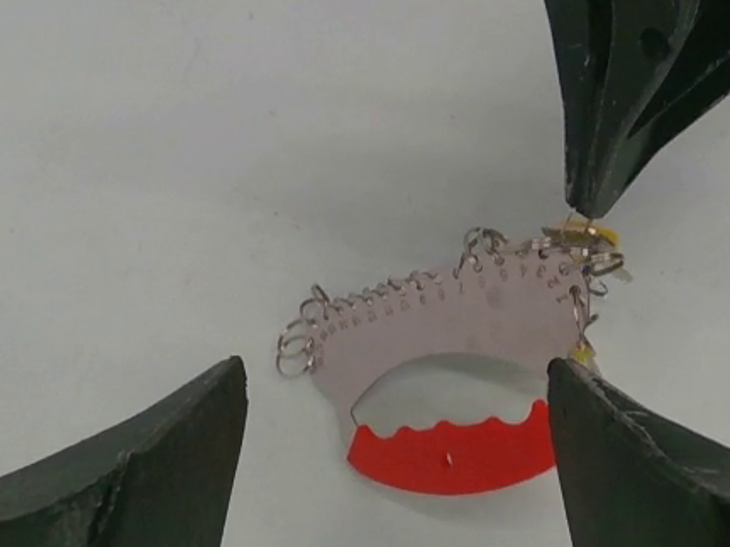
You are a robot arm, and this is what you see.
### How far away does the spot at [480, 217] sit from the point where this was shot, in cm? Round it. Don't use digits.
Thirty-three centimetres

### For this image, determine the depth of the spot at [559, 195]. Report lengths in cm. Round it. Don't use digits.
Thirty-two centimetres

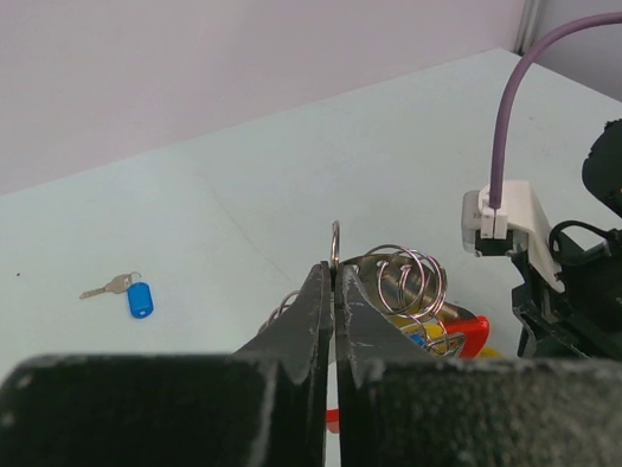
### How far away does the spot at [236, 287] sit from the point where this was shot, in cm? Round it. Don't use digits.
Fifty centimetres

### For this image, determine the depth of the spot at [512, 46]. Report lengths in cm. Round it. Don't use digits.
Ninety-four centimetres

